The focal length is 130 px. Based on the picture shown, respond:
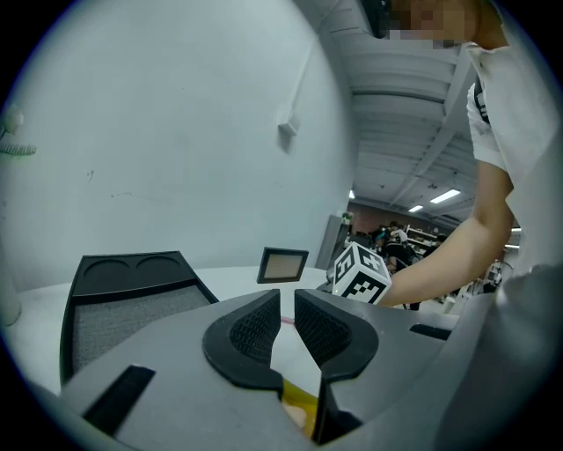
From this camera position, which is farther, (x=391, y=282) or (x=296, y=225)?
(x=296, y=225)

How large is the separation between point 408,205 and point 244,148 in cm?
507.2

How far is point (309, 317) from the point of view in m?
0.077

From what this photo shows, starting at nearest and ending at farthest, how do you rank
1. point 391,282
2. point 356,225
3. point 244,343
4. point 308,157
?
point 244,343 < point 391,282 < point 308,157 < point 356,225

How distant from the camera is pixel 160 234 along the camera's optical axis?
0.253 m

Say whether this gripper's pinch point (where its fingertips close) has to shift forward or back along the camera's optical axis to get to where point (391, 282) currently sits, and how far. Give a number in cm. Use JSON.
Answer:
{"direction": "forward", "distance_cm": 3.5}

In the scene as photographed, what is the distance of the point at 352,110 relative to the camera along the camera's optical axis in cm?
122.7

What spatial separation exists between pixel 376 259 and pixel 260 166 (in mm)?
450

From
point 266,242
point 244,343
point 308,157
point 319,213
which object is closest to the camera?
point 244,343

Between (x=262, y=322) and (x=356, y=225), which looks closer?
(x=262, y=322)

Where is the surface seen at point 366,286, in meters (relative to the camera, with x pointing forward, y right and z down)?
(0.152, 0.109, 0.082)

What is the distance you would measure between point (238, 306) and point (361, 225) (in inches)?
181.33

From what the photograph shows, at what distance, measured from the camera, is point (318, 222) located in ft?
3.698

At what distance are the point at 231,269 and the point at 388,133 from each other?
266.4cm

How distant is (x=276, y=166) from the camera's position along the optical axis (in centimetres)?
52.6

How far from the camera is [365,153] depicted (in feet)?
7.508

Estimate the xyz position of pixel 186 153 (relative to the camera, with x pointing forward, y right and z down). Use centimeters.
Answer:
(25.6, -23.5, -17.3)

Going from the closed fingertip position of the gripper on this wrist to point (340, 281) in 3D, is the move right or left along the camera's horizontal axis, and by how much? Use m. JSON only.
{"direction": "right", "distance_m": 0.072}

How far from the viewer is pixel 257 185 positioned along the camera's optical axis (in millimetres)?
473

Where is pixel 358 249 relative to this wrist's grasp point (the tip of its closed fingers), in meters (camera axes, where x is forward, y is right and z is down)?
(0.078, 0.106, -0.016)

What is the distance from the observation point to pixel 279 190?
1.915 feet

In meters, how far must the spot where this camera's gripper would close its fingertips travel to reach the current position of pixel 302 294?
0.018

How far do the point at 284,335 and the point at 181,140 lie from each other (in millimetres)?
474

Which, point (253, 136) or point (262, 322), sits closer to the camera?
point (262, 322)

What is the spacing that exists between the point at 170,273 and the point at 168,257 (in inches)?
2.16

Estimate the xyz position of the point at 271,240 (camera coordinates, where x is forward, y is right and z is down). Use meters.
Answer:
(0.639, -0.064, 0.076)

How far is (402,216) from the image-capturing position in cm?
348.5
